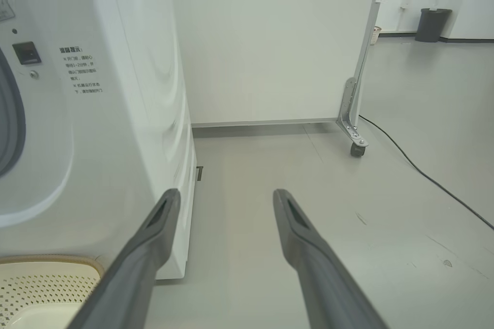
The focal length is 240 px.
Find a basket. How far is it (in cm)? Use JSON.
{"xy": [18, 296], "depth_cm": 46.3}
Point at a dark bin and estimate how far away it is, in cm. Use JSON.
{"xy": [432, 21], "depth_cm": 244.9}
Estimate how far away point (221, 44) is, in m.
0.763
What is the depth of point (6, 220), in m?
0.371
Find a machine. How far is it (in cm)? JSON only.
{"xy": [125, 106], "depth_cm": 26.2}
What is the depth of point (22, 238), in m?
0.391
